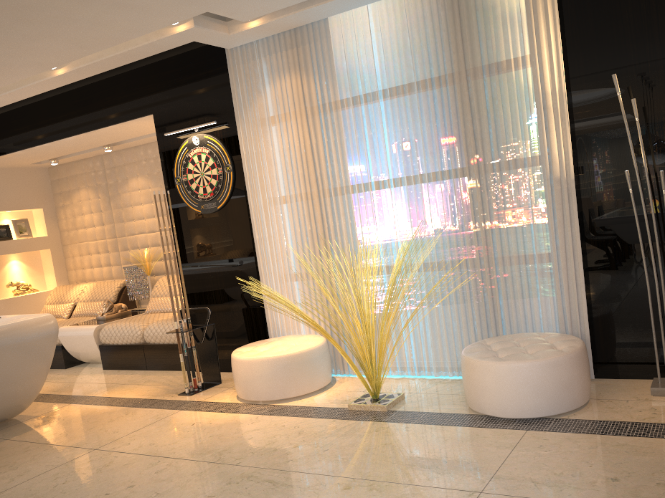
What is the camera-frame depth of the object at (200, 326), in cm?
516.3
